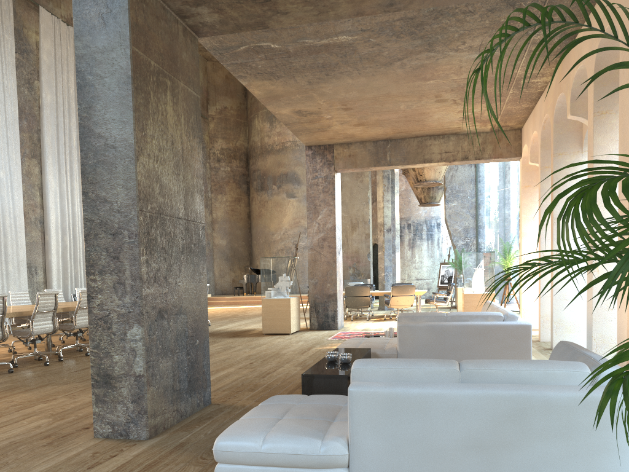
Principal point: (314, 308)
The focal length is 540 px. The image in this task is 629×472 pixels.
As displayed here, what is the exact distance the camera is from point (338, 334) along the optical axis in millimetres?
10408

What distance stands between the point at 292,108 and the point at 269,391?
5210mm

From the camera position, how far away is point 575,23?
140cm

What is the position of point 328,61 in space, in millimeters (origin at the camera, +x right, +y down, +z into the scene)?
(175, -3131, 6822)

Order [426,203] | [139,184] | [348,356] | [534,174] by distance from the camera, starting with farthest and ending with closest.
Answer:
[426,203] → [534,174] → [348,356] → [139,184]

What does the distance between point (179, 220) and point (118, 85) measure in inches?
42.2

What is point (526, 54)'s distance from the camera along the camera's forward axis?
6.76 meters

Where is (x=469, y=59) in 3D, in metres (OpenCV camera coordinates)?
(1.98, -3.18, 6.90)

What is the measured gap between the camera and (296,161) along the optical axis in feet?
82.0

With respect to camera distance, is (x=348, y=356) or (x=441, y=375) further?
(x=348, y=356)

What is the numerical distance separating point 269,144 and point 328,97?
1785 centimetres

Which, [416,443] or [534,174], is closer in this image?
[416,443]

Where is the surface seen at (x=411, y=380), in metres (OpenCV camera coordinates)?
(0.47, 0.35, 2.60)

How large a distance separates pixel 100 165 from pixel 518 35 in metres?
5.02

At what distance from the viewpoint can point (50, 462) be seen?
11.3ft

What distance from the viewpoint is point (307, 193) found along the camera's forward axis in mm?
11315

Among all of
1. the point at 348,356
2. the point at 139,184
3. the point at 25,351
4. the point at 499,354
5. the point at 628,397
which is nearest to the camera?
the point at 628,397

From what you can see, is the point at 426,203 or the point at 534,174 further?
the point at 426,203

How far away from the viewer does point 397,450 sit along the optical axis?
8.23 ft

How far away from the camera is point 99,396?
3.93 m

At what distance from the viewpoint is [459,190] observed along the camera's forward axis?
1680 centimetres

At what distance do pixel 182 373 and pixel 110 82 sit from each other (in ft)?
7.29

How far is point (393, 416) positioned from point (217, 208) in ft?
81.9
